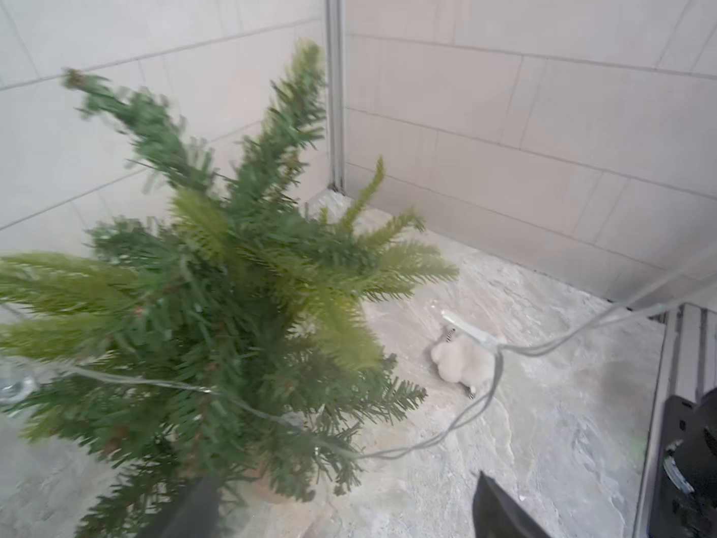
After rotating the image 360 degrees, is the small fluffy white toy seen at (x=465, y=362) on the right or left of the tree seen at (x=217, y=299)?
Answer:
right
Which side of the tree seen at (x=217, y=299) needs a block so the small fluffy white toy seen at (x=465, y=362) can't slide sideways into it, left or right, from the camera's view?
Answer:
right
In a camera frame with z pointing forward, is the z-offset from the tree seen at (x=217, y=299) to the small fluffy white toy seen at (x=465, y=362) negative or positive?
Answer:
positive
